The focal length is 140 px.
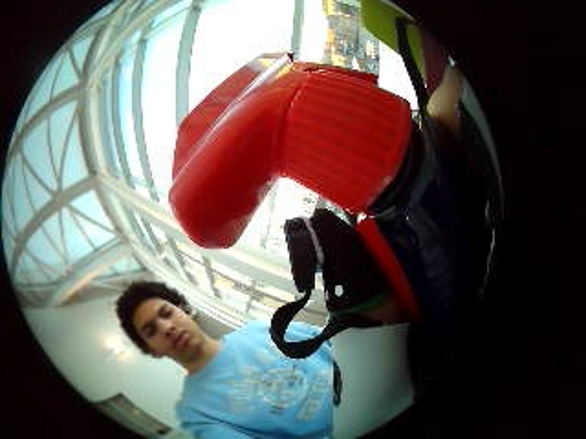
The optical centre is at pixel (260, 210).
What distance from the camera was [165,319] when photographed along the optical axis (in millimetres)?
282

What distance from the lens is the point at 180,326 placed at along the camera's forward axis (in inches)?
11.10

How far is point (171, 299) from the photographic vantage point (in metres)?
0.38

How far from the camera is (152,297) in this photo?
34.9 cm

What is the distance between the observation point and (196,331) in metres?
0.30

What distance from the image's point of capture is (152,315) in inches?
10.77

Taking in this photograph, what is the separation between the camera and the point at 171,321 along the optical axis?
0.932 ft

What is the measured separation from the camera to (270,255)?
1.40 meters

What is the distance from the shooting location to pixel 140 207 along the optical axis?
1863 mm
